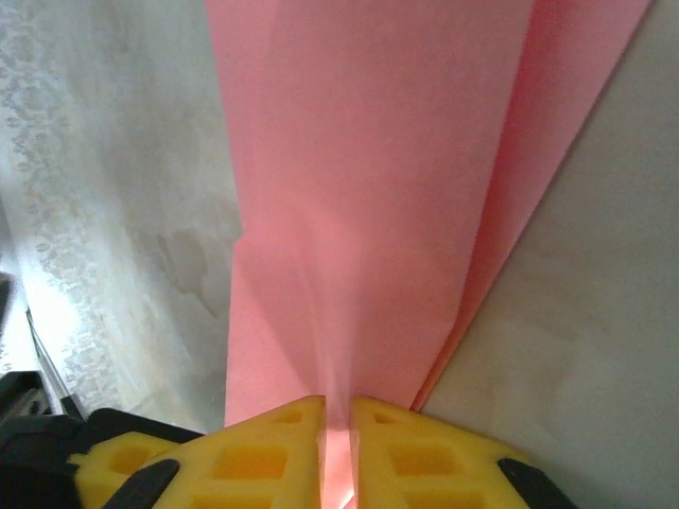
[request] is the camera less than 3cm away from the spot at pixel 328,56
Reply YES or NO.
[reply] NO
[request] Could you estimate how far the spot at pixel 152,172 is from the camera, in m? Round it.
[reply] roughly 0.15m
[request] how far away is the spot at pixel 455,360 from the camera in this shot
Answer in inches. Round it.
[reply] roughly 3in
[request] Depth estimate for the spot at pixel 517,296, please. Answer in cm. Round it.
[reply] roughly 6cm
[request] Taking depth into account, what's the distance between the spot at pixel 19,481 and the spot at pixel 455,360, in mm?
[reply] roughly 121mm
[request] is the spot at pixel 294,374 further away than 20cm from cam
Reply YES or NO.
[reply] NO
